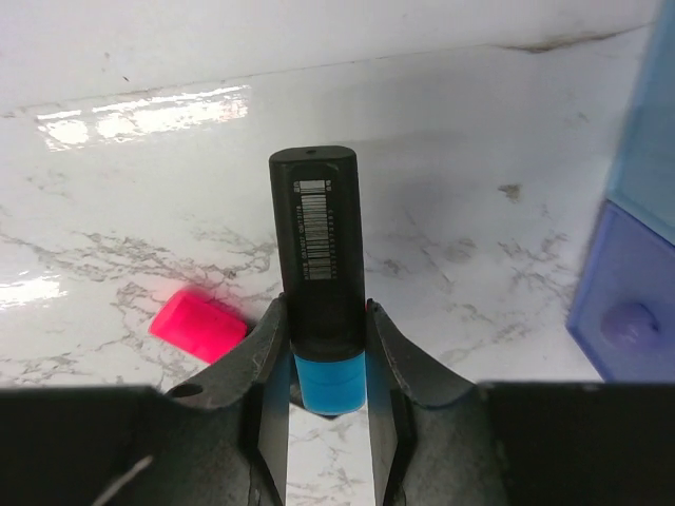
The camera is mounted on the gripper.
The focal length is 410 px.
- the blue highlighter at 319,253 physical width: 2.5 cm
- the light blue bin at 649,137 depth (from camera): 14.6 cm
